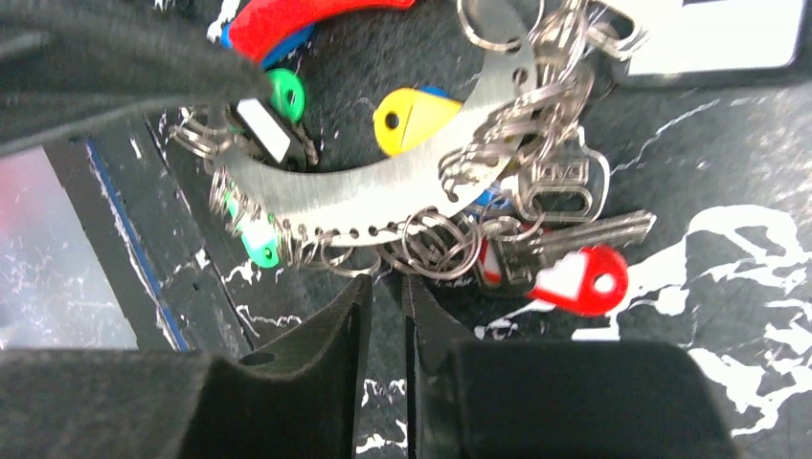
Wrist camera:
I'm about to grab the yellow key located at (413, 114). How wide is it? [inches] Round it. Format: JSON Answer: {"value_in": 1}
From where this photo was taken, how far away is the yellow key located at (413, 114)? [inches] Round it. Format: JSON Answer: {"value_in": 5}
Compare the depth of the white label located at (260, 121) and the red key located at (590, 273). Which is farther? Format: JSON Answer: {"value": "white label"}
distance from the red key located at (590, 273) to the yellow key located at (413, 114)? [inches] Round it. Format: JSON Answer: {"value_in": 3}
